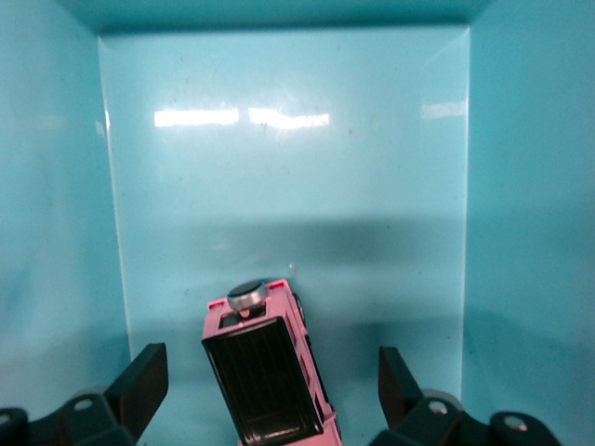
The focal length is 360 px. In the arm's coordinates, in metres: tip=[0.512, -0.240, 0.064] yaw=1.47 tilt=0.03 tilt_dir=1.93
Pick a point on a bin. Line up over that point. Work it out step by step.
Bin: pixel (387, 155)
Going straight down, the gripper lands at: (277, 341)
Offset right in the image ≈ 0.068 m
Offset up in the image ≈ 0.095 m
Image right, in the arm's axes = (cos(yaw), sin(yaw)) = (cos(1.47), sin(1.47)) = (0.101, 0.995)
Image up, in the arm's axes = (-sin(yaw), cos(yaw)) = (-0.995, 0.101)
Move = offset right × image right + offset up × image up = 0.068 × (0.101, 0.995) + 0.095 × (-0.995, 0.101) = (-0.088, 0.077) m
Goal = tip + move = (0.512, -0.240) + (-0.088, 0.077) = (0.424, -0.163) m
Distance to move = √((-0.088)² + 0.077²) = 0.117 m
Lined up before moving (within 0.02 m)? 0.117 ≥ 0.02, so no
